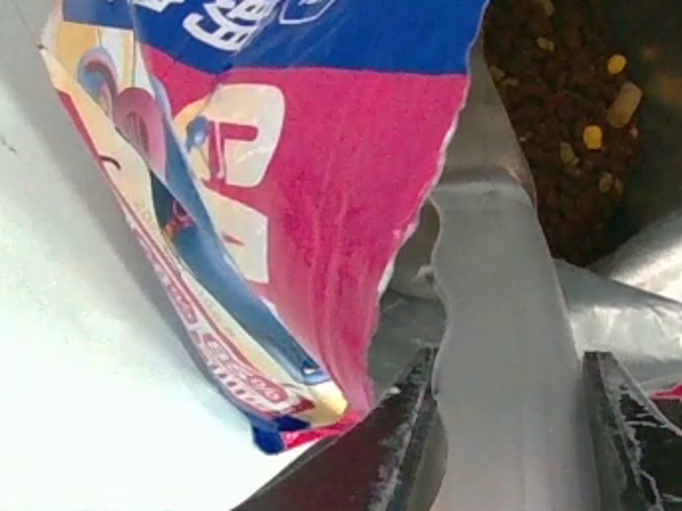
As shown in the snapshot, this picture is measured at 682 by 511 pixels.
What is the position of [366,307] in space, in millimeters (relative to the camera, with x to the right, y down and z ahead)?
(5, 9, 154)

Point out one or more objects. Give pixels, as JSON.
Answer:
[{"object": "clear scoop", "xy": [504, 305]}]

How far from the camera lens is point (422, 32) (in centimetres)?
14.4

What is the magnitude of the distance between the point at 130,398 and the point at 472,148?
9.89 inches

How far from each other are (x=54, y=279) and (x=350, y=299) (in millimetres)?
236

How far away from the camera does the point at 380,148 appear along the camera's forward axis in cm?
15.0

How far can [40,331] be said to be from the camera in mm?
363

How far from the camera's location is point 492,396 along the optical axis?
4.96 inches

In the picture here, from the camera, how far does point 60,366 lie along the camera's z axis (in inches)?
14.47

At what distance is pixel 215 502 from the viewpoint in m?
0.411

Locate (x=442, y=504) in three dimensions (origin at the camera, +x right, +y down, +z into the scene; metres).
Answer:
(0.014, 0.033, 0.114)

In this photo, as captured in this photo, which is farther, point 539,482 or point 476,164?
point 476,164

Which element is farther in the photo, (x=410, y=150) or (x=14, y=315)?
(x=14, y=315)

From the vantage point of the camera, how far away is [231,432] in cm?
41.9

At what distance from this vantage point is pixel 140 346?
0.389 metres

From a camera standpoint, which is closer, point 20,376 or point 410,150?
point 410,150

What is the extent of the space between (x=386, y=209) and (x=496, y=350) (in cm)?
3.2
